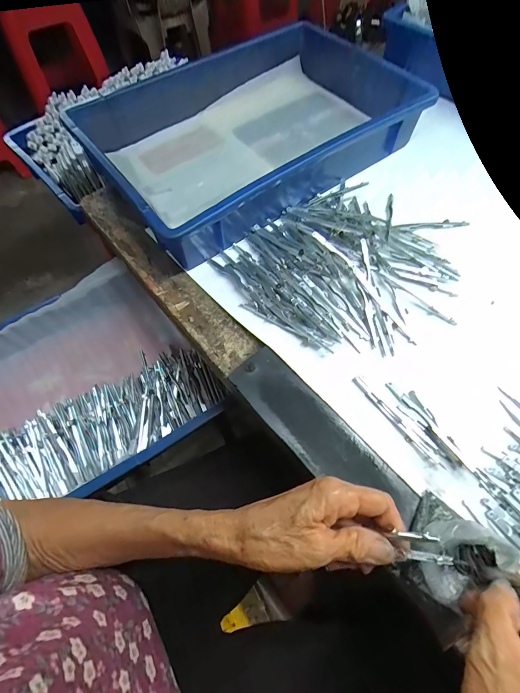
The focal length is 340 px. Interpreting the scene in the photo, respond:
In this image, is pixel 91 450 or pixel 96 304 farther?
pixel 96 304

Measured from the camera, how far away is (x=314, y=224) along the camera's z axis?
0.432 meters

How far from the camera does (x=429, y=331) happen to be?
0.378 metres

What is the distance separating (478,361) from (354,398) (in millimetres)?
144

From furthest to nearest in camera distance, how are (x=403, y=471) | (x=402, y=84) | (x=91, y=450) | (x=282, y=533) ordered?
(x=402, y=84) > (x=91, y=450) > (x=403, y=471) > (x=282, y=533)

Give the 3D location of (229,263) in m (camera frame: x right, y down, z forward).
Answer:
(-0.038, -0.102, 0.420)

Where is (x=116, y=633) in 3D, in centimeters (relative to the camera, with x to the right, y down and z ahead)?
(-9.7, 19.5, 23.3)

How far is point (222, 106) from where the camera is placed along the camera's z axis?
1.851 feet

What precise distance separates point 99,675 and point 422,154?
2.299 ft

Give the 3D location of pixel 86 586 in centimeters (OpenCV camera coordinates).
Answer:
(-12.6, 17.5, 25.0)

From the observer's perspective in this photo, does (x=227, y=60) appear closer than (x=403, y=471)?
No

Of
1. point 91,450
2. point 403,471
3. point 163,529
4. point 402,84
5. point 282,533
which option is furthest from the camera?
point 402,84

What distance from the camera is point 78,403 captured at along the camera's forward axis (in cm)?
45.6

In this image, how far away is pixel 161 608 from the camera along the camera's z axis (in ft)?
1.299

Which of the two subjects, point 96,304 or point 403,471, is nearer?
point 403,471

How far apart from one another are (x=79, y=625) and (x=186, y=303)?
292mm

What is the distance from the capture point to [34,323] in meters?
0.524

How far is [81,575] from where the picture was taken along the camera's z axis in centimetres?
26.2

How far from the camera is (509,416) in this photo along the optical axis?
0.335 metres

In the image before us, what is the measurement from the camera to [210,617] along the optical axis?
0.407 metres

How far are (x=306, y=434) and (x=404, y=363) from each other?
0.443 ft

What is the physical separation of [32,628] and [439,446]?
332mm

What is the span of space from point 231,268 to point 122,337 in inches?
10.40
